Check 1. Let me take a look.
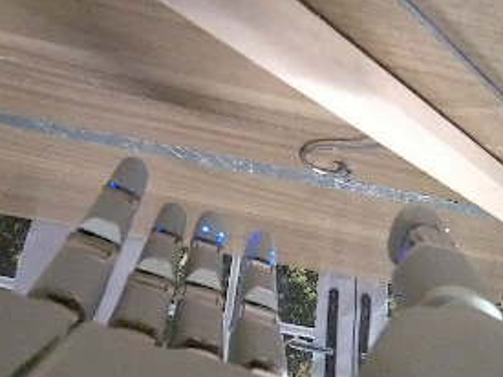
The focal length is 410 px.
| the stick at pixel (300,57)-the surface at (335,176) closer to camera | stick at pixel (300,57) |
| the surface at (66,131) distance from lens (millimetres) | 303 |
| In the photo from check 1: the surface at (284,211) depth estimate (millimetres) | 380 |
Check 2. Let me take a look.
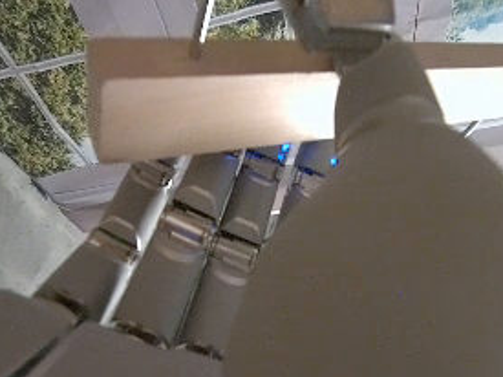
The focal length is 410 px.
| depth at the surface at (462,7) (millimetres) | 589 |
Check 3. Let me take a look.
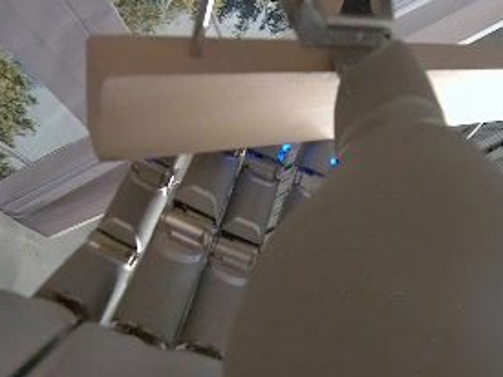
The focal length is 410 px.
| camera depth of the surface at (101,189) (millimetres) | 854 |
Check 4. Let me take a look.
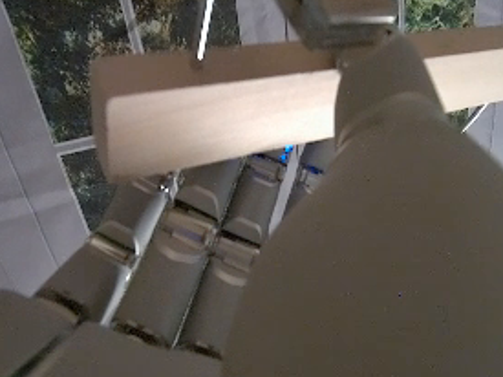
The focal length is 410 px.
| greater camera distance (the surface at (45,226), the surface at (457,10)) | surface at (457,10) |
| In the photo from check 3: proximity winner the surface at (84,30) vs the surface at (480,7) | surface at (84,30) |
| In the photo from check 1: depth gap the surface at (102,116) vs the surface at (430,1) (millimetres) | 109 |
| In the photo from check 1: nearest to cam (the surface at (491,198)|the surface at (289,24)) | surface at (289,24) |
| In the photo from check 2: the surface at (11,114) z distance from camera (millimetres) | 674 |
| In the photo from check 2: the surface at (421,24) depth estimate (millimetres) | 604 |
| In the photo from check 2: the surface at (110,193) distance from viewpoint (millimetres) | 838 |
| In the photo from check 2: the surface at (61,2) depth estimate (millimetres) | 556 |
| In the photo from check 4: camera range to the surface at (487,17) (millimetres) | 602 |
